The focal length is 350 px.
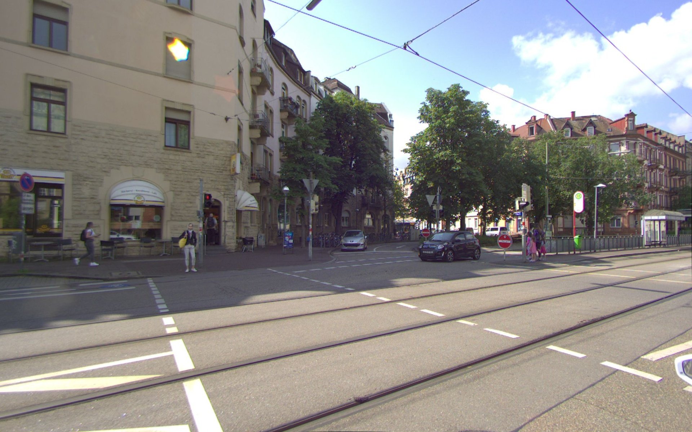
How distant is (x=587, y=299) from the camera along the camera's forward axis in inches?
283

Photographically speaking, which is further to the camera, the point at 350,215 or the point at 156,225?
the point at 350,215

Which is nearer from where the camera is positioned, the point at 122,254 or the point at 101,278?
the point at 101,278

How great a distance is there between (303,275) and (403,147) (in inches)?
810

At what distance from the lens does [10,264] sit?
12643 millimetres

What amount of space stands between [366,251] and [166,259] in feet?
38.3

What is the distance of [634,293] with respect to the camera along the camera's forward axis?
26.3 ft

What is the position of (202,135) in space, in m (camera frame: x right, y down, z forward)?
(-7.66, -4.18, 18.61)

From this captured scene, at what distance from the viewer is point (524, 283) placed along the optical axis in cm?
923

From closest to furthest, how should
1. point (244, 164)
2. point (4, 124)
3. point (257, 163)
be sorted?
point (4, 124) < point (244, 164) < point (257, 163)

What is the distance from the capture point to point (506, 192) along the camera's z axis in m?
34.1

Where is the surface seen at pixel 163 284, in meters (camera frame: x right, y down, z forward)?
(-5.05, 1.73, 9.70)

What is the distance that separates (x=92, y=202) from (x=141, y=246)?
8.96 ft

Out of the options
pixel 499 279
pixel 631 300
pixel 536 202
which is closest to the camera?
pixel 631 300

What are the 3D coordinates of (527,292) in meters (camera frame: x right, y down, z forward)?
(3.98, 1.59, 7.90)

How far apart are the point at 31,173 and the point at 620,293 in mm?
20633

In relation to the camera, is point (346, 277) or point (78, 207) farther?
point (78, 207)

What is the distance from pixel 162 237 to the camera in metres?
17.4

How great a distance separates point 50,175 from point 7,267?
15.7 ft

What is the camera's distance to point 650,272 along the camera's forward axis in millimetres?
11697

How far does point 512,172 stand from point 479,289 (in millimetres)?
28208

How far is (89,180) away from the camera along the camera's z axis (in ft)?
51.7

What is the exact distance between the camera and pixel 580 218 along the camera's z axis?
46.7 metres
